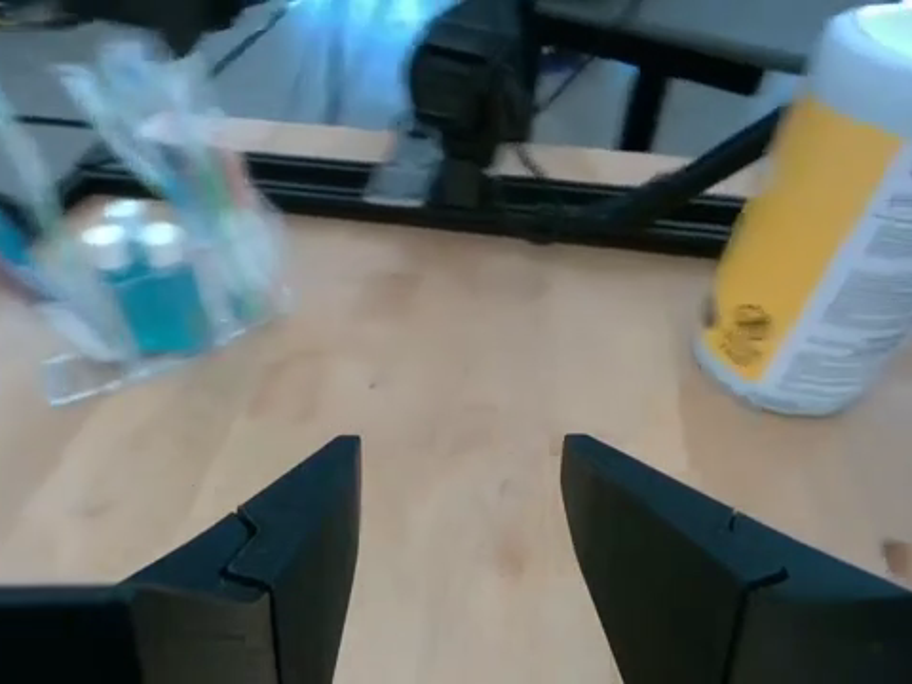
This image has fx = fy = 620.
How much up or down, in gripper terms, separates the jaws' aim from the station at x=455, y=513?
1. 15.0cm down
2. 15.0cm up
1. 15.0cm down
